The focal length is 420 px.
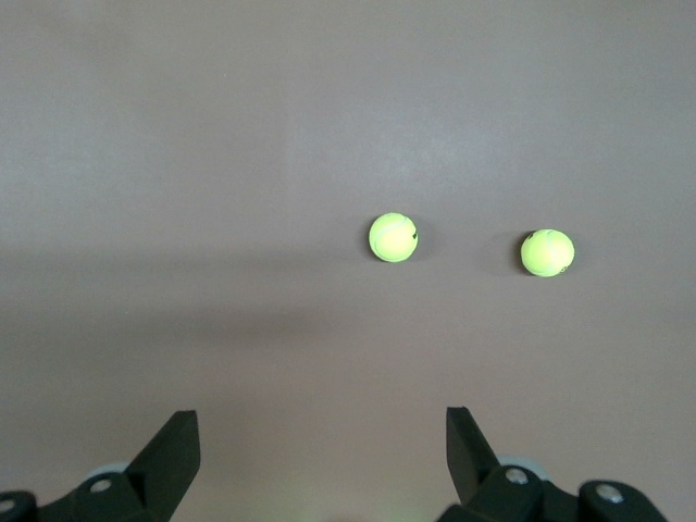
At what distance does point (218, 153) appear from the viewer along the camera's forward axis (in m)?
0.596

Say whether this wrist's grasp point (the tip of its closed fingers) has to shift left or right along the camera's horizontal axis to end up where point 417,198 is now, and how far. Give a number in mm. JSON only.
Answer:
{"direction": "right", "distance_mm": 106}

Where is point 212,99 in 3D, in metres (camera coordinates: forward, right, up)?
(0.585, -0.193, 0.228)

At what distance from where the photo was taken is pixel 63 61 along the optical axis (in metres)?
0.577

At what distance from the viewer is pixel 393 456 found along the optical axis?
2.188 ft

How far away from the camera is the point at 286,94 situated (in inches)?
22.97

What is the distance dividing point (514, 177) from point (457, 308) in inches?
8.12

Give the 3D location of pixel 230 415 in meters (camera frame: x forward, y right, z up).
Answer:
(0.658, -0.189, -0.241)

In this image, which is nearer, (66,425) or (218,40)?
(218,40)

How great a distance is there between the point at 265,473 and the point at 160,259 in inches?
14.86

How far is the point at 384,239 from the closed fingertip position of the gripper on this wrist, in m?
0.410

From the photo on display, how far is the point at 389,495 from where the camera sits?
2.224ft

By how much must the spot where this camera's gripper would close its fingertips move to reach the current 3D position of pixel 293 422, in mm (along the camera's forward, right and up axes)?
(495, -80, -191)

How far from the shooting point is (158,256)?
2.030 feet

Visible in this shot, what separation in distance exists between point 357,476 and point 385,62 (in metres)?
0.629

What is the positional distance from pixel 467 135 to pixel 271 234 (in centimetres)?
31.2

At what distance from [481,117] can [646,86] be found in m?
0.232

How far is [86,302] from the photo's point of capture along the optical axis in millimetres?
630

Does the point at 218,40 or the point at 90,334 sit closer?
the point at 218,40

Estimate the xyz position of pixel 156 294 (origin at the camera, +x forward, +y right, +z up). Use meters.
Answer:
(0.628, -0.292, -0.047)

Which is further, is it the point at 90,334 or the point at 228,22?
the point at 90,334

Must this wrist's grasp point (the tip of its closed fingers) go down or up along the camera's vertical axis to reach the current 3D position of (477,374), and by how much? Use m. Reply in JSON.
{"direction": "down", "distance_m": 0.112}

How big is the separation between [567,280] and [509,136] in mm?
228

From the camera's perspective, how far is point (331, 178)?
1.973ft

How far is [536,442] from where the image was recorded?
0.662m
